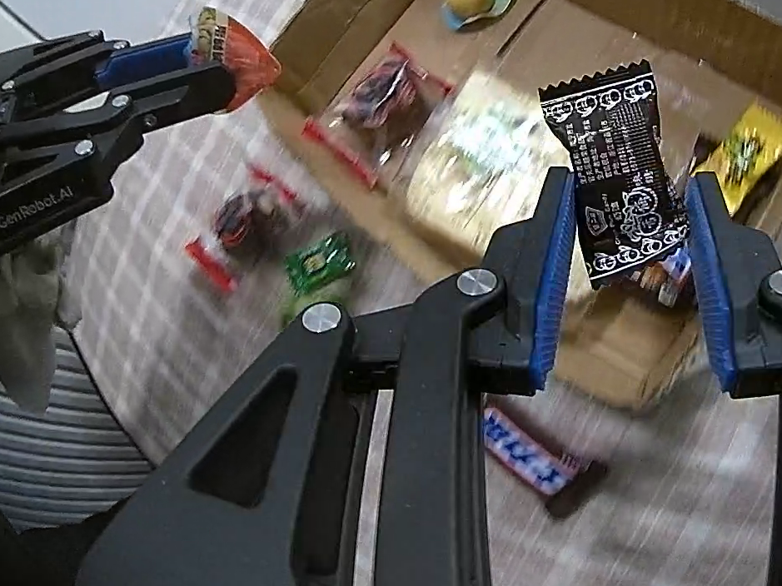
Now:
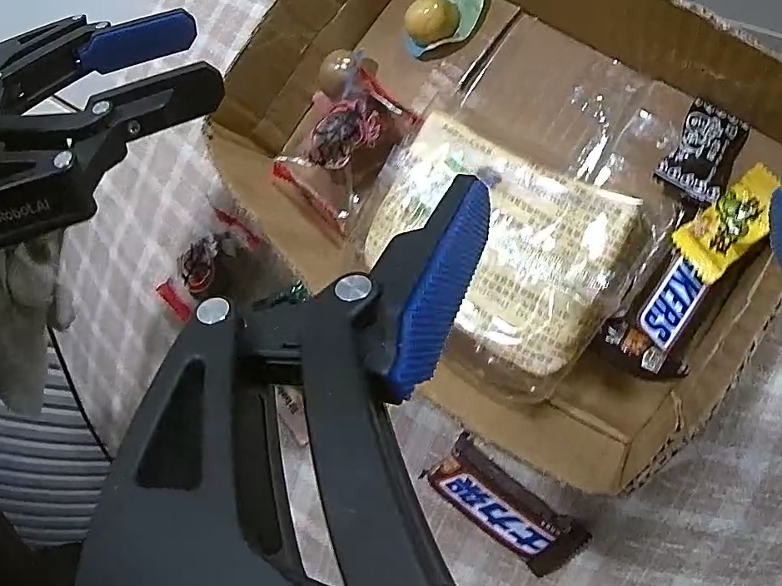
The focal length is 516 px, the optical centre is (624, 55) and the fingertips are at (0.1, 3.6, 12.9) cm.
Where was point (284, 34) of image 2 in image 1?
[333, 5]
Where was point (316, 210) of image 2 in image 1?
[350, 165]
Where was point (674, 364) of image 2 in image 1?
[688, 295]
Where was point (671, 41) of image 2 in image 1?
[686, 12]
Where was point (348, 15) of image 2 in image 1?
out of view
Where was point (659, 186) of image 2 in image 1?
[676, 138]
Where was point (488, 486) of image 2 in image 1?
[513, 420]
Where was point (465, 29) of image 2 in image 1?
[500, 6]
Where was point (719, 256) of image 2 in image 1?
[734, 190]
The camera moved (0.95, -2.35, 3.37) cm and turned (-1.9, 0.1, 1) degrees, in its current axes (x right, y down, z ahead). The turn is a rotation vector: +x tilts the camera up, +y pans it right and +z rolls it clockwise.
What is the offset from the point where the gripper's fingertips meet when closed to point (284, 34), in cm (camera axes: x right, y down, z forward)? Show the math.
In image 1: (333, 5)
Lens distortion: too large to triangulate
Estimated depth ≈ 22.4 cm
Right of the camera ≈ -17.6 cm
Down from the camera ≈ -1.1 cm
Offset = (right, down, depth) − fingertips = (-17.6, -1.1, 22.4) − (0.1, 3.6, 12.9) = (-17.7, -4.7, 9.5) cm
Between the fingers? no
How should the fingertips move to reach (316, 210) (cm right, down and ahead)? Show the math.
In image 1: (350, 165)
Lens distortion: too large to triangulate
Estimated depth ≈ 20.3 cm
Right of the camera ≈ -14.5 cm
Down from the camera ≈ 7.3 cm
Offset = (right, down, depth) − fingertips = (-14.5, 7.3, 20.3) − (0.1, 3.6, 12.9) = (-14.6, 3.7, 7.4) cm
Between the fingers? no
